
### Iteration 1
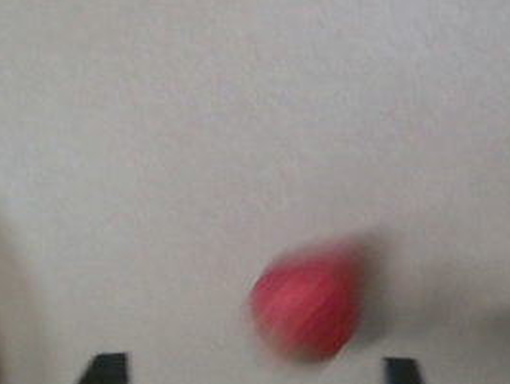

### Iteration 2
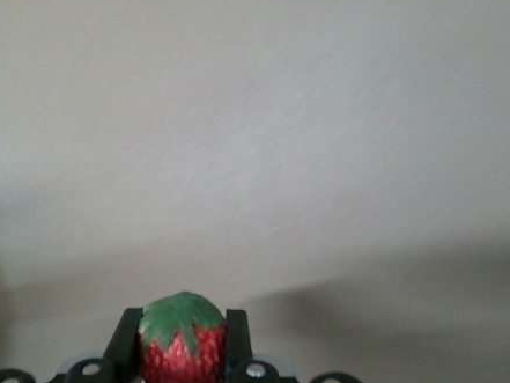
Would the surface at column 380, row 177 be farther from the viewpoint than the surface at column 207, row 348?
Yes.
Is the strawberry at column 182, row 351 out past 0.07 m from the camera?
Yes.
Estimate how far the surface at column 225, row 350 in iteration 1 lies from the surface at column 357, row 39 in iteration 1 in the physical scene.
About 0.115 m.
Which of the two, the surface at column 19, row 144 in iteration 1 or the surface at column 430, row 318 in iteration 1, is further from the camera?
The surface at column 19, row 144 in iteration 1.
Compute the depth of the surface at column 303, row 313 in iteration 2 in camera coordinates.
About 0.223 m.
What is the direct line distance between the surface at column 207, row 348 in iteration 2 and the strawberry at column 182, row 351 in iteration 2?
About 0.007 m.
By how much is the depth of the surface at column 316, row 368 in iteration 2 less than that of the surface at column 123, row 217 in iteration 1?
0.043 m.
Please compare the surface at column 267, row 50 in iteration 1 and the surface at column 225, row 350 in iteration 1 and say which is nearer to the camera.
The surface at column 267, row 50 in iteration 1.
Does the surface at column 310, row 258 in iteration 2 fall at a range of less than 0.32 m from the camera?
Yes.
